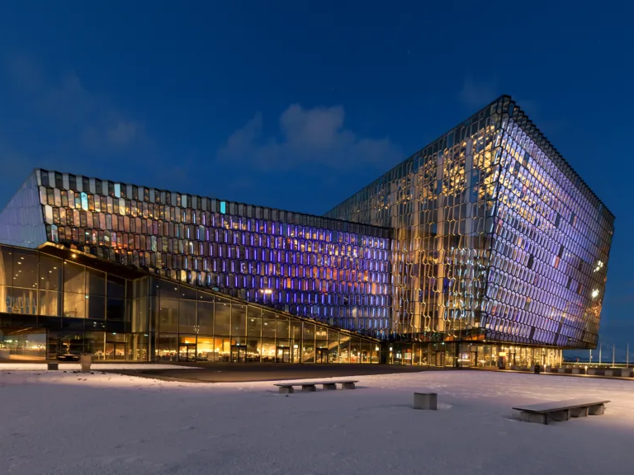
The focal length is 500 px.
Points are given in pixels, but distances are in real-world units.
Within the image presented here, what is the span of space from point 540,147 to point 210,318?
1714 inches

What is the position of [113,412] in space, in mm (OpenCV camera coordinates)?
(-5489, 4731, 13471)

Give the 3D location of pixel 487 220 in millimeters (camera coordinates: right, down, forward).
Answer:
(18310, -1815, 54470)

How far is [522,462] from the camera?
8848mm

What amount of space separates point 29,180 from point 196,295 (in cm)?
1895

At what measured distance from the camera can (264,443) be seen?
979 cm

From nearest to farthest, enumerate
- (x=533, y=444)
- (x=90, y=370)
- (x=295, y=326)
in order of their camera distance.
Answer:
(x=533, y=444), (x=90, y=370), (x=295, y=326)

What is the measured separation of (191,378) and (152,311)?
84.3ft

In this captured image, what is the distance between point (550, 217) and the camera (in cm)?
6563

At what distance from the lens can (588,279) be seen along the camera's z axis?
80235mm

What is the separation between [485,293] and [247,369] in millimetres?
29277

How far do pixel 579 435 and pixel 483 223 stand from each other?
148 ft

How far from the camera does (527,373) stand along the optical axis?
42581 mm

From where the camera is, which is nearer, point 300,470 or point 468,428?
point 300,470

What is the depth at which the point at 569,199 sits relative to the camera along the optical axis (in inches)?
2777

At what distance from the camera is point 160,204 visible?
50376 millimetres

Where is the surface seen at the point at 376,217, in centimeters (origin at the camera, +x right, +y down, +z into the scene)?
(818, -280, 7010)

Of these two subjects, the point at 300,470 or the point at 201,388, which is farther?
the point at 201,388

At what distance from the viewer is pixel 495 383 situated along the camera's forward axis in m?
28.4

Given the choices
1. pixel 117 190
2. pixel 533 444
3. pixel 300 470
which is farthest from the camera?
pixel 117 190

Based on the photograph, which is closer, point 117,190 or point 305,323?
point 117,190

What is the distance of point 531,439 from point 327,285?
48919 millimetres

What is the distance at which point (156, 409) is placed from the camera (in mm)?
14168
